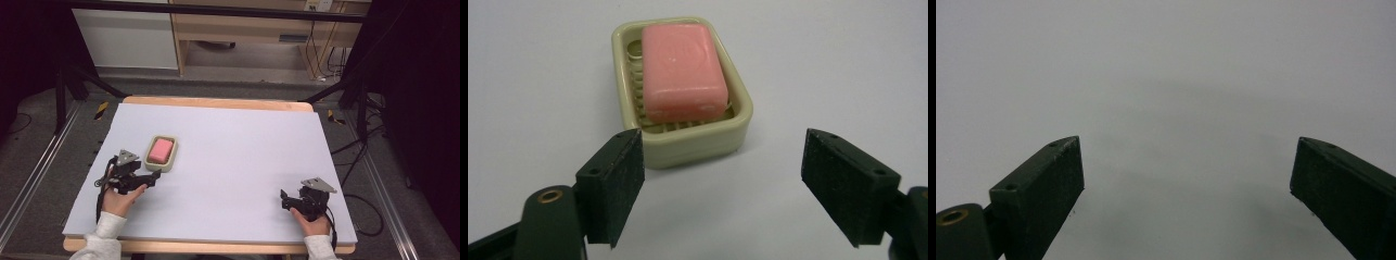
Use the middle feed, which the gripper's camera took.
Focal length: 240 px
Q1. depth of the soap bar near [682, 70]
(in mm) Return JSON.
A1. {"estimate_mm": 148}

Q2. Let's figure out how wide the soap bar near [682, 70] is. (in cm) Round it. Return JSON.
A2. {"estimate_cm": 5}

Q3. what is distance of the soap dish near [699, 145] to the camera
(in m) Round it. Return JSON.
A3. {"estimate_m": 0.15}

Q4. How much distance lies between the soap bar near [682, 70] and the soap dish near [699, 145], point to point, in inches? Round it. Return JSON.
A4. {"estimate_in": 2}

